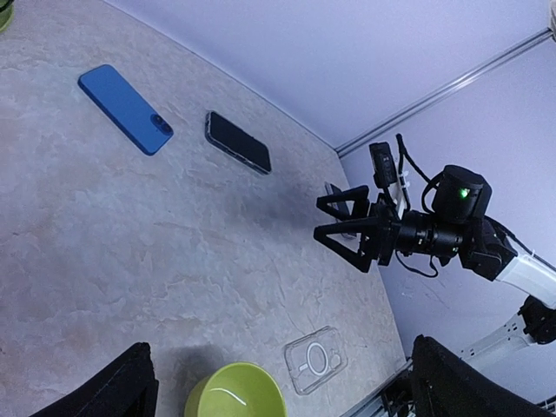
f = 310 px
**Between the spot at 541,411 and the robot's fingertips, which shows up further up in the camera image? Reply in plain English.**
In the camera image, the robot's fingertips appear further up.

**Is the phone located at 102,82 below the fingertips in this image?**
No.

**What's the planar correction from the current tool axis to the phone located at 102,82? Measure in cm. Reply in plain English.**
Approximately 22.8 cm to the left and 8.9 cm up.

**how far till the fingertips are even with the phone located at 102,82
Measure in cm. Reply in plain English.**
Close to 30.8 cm.

